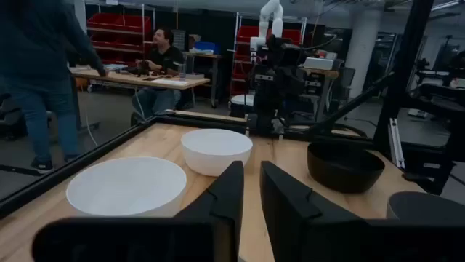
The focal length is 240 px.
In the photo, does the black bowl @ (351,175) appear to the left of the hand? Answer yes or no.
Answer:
no
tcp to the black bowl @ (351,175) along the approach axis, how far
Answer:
About 305 millimeters along the axis.
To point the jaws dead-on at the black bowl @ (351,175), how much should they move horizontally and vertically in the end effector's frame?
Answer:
It's 217 millimeters right and 176 millimeters down in the gripper's frame.
